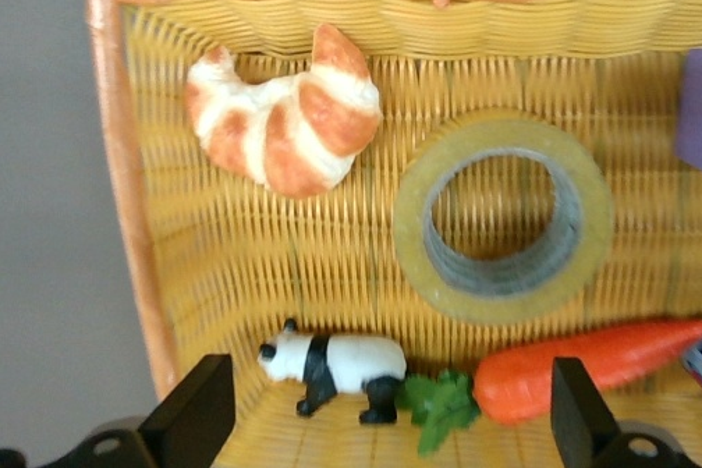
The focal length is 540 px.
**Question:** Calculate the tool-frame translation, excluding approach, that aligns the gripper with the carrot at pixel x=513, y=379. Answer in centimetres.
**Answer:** right: 6.1cm, down: 6.7cm

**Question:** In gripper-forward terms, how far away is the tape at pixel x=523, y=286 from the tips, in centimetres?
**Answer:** 13.0cm

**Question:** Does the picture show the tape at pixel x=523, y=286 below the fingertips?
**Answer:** no

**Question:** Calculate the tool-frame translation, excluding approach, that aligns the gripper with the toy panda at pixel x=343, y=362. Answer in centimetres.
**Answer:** left: 3.9cm, down: 5.7cm

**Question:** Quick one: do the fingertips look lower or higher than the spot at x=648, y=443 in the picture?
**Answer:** higher

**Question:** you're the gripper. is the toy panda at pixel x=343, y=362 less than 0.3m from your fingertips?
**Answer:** yes

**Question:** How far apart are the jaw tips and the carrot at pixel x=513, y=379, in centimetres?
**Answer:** 17.5cm

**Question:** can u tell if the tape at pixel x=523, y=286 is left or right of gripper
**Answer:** right

